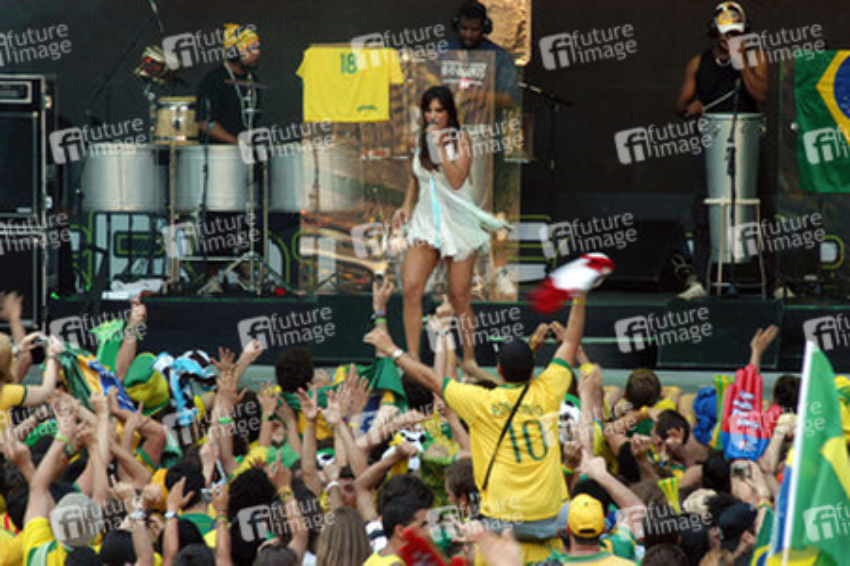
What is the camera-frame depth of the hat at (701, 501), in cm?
3530.0
